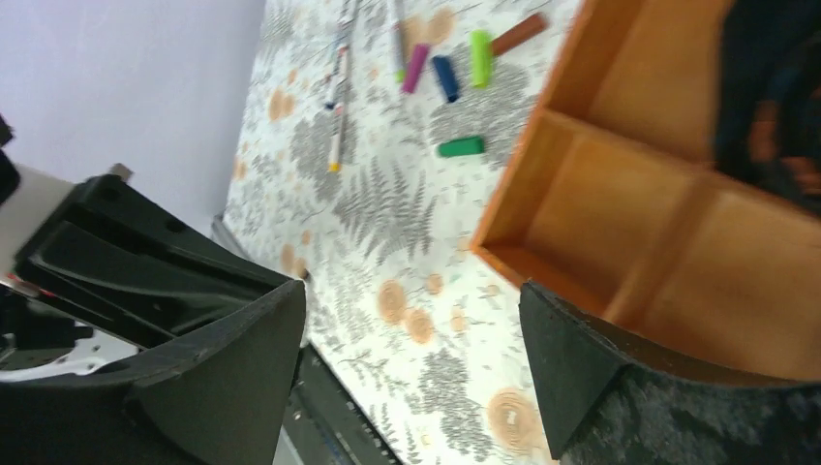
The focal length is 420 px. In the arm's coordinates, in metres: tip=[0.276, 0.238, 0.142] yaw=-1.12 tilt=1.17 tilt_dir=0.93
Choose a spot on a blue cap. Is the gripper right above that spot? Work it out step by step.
Blue cap: at (445, 78)
Where the gripper would land: (590, 279)
Gap right in the picture ≈ -0.109 m
Gap up in the picture ≈ 0.156 m
Picture right, in the arm's axes = (cos(yaw), sin(yaw)) = (cos(-1.12), sin(-1.12)) = (0.436, -0.900)
Picture up, in the arm's axes = (-sin(yaw), cos(yaw)) = (0.900, 0.436)
Move = gap right · picture right + gap up · picture up = -0.109 · (0.436, -0.900) + 0.156 · (0.900, 0.436) = (0.093, 0.166) m
Goal = tip + move = (0.276, 0.238) + (0.093, 0.166) = (0.369, 0.404) m
Length of the move = √(0.093² + 0.166²) = 0.190 m
Lined up (within 0.02 m)? 0.190 ≥ 0.02, so no
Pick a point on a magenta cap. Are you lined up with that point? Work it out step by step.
Magenta cap: at (415, 68)
Where the gripper would land: (590, 279)
Gap right in the picture ≈ -0.145 m
Gap up in the picture ≈ 0.178 m
Picture right, in the arm's axes = (cos(yaw), sin(yaw)) = (cos(-1.12), sin(-1.12)) = (0.436, -0.900)
Picture up, in the arm's axes = (-sin(yaw), cos(yaw)) = (0.900, 0.436)
Move = gap right · picture right + gap up · picture up = -0.145 · (0.436, -0.900) + 0.178 · (0.900, 0.436) = (0.097, 0.208) m
Goal = tip + move = (0.276, 0.238) + (0.097, 0.208) = (0.373, 0.446) m
Length of the move = √(0.097² + 0.208²) = 0.230 m
Lined up (within 0.02 m)? 0.230 ≥ 0.02, so no
